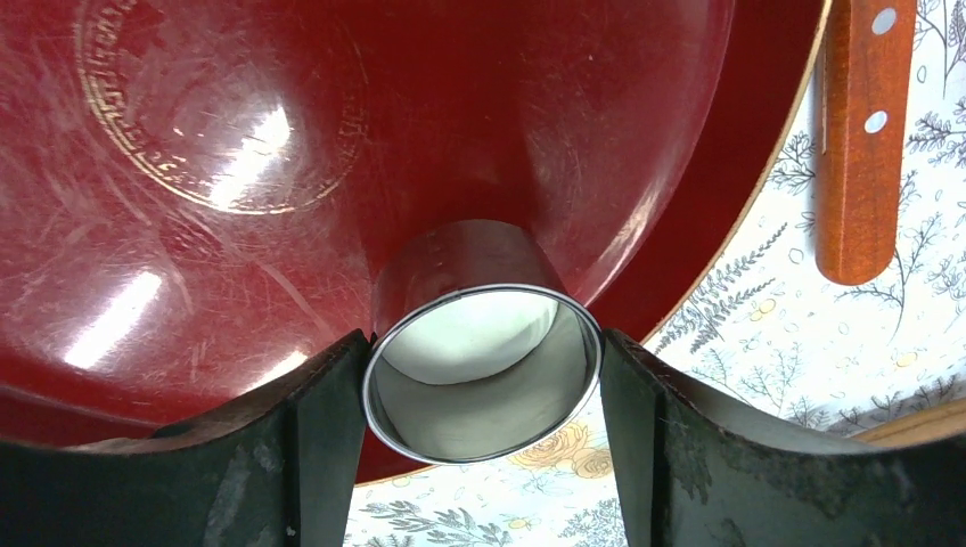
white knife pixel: not in frame
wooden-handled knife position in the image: <862, 137>
